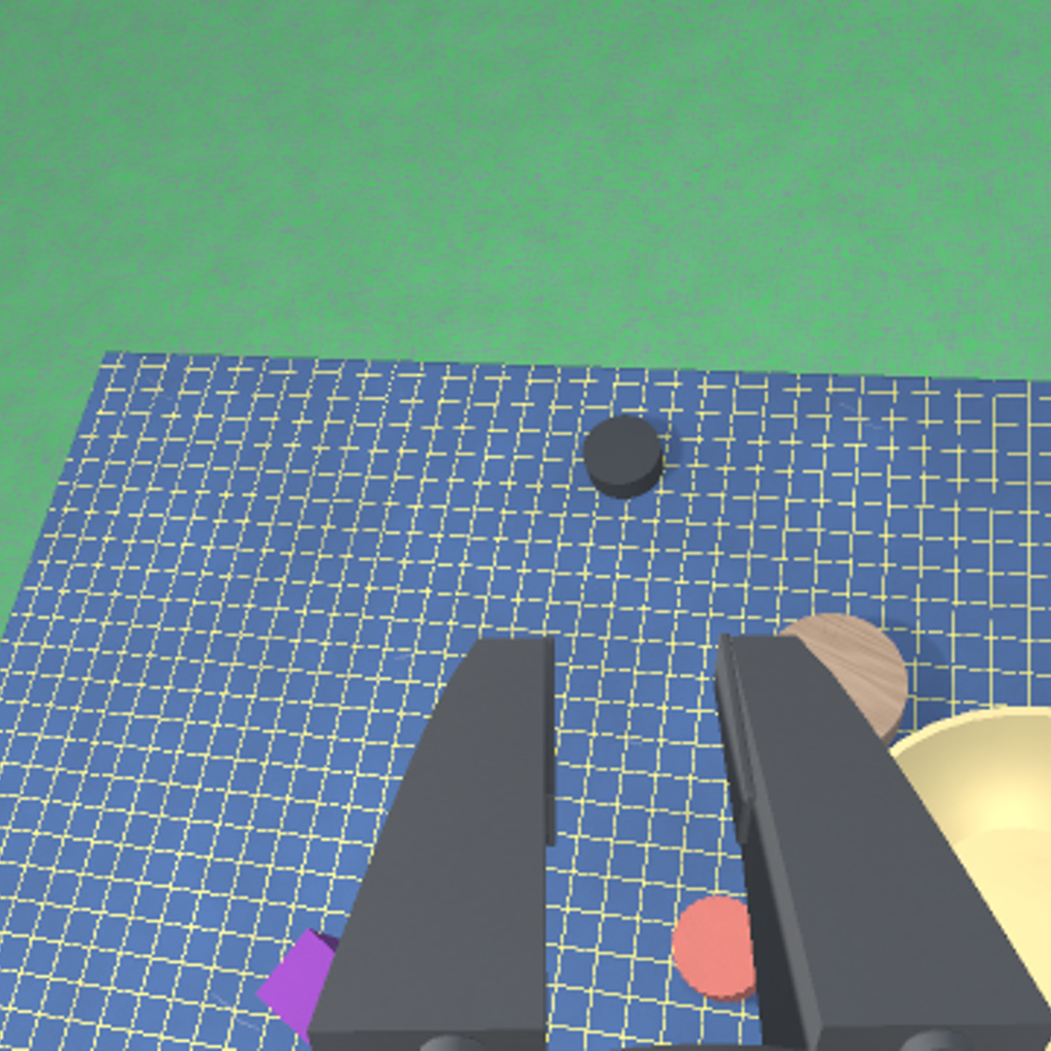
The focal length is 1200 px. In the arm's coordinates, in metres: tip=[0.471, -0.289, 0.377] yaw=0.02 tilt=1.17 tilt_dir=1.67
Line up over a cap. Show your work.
Cap: at (716, 950)
Going straight down, the gripper lands at: (749, 941)
Gap right in the image: about -0.010 m
Gap up in the image: about -0.002 m
Image right, in the arm's axes = (cos(yaw), sin(yaw)) = (cos(0.02), sin(0.02)) = (1.000, 0.020)
Image up, in the arm's axes = (-sin(yaw), cos(yaw)) = (-0.020, 1.000)
Move = gap right * image right + gap up * image up = -0.010 * (1.000, 0.020) + (-0.002) * (-0.020, 1.000) = (-0.010, -0.002) m
Target = tip + move = (0.471, -0.289) + (-0.010, -0.002) = (0.461, -0.291) m
Length of the move = sqrt((-0.010)^2 + (-0.002)^2) = 0.010 m
Already lined up (within 0.02 m)? 0.010 < 0.02, so yes
